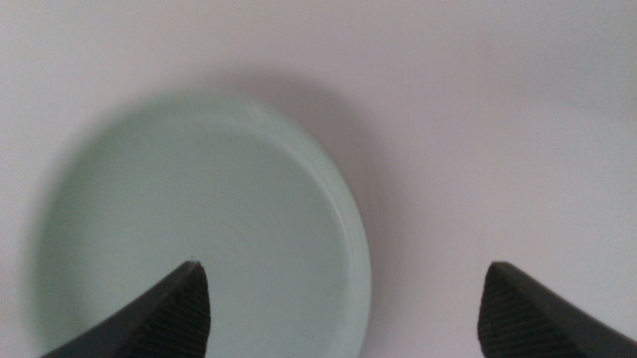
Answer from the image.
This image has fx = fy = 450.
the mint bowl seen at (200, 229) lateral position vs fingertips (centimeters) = left by 7.4
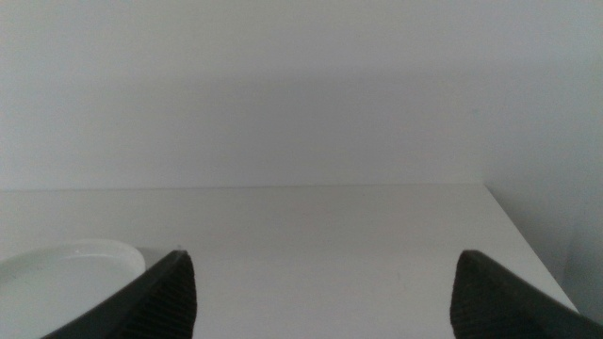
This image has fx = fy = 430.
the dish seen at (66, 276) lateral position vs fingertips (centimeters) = left by 25.4
